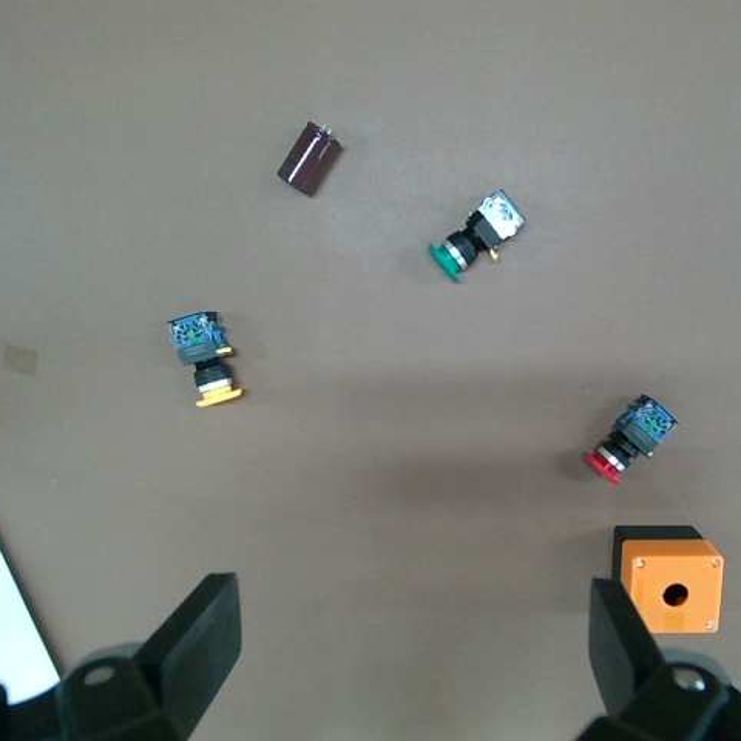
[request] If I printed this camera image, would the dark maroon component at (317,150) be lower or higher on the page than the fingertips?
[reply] higher
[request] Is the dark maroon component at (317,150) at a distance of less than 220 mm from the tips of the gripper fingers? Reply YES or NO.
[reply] NO
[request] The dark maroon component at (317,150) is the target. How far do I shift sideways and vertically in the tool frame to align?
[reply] left 100 mm, up 201 mm
